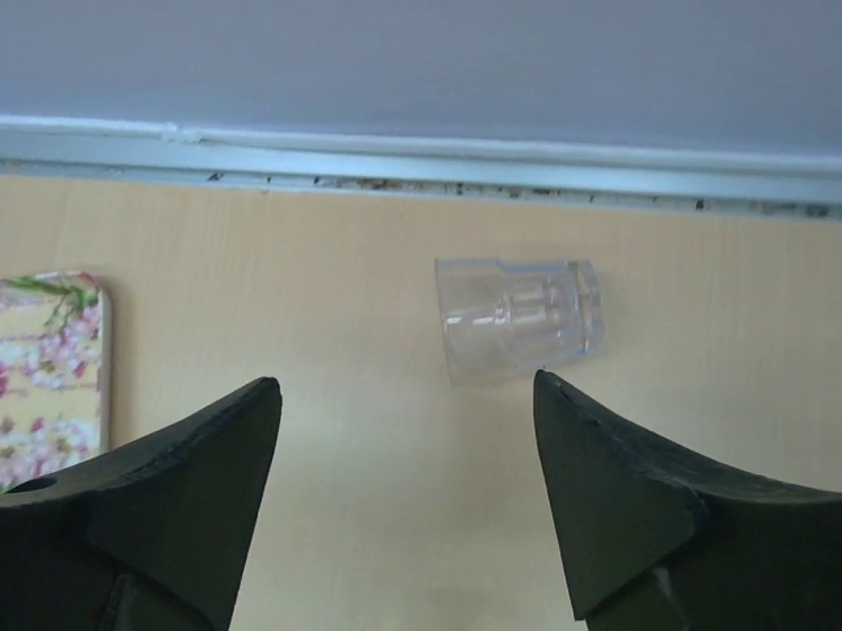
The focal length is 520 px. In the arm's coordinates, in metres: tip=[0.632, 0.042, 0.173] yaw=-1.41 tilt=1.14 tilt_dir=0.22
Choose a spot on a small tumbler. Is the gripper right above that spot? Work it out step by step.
Small tumbler: pixel (516, 318)
Spot straight below the gripper: (449, 420)
Error right in the picture: about 0.038 m
Error up in the picture: about 0.053 m
Picture right, in the arm's axes = (cos(yaw), sin(yaw)) = (cos(-1.41), sin(-1.41)) = (0.160, -0.987)
Picture up, in the arm's axes = (-sin(yaw), cos(yaw)) = (0.987, 0.160)
Move = error right * picture right + error up * picture up = 0.038 * (0.160, -0.987) + 0.053 * (0.987, 0.160) = (0.058, -0.029) m
Goal = tip + move = (0.632, 0.042) + (0.058, -0.029) = (0.690, 0.013) m
Distance to move = sqrt(0.058^2 + (-0.029)^2) = 0.065 m
Lined up (within 0.02 m)? 0.065 >= 0.02, so no
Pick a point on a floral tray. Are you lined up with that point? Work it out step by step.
Floral tray: pixel (54, 314)
Spot straight below the gripper: (449, 420)
Error right in the picture: about -0.250 m
Error up in the picture: about 0.070 m
Picture right, in the arm's axes = (cos(yaw), sin(yaw)) = (cos(-1.41), sin(-1.41)) = (0.160, -0.987)
Picture up, in the arm's axes = (-sin(yaw), cos(yaw)) = (0.987, 0.160)
Move = error right * picture right + error up * picture up = -0.250 * (0.160, -0.987) + 0.070 * (0.987, 0.160) = (0.029, 0.258) m
Goal = tip + move = (0.632, 0.042) + (0.029, 0.258) = (0.661, 0.300) m
Distance to move = sqrt(0.029^2 + 0.258^2) = 0.260 m
Lined up (within 0.02 m)? 0.260 >= 0.02, so no
